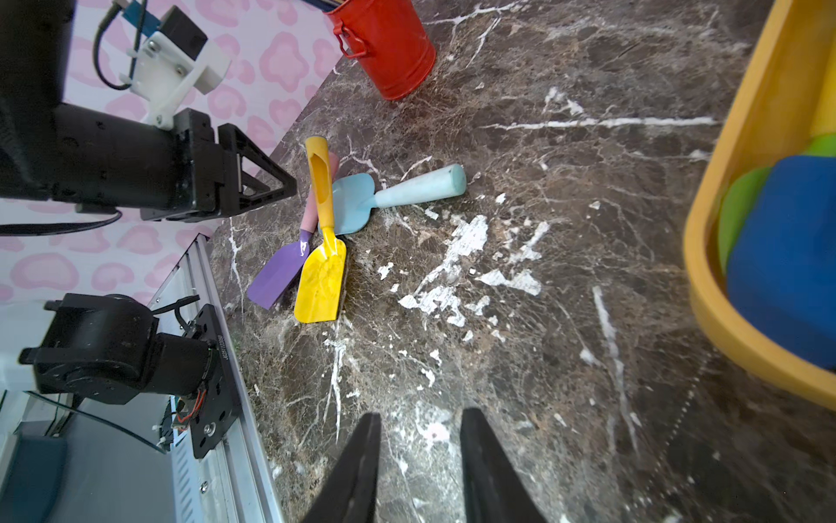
From this camera angle, which side of the purple shovel at 283,267 should you search to find the pale blue shovel at 439,184: right or left? Answer: right
Consider two statements: the purple shovel at 283,267 is to the right of the pale blue shovel at 439,184, and the purple shovel at 283,267 is to the left of the pale blue shovel at 439,184. Which statement holds, the first claim or the second claim? Answer: the second claim
Suppose the image is mirrored top-to-bottom; is the pale blue shovel at 439,184 then positioned lower in it than the yellow shovel at 320,284? Answer: yes
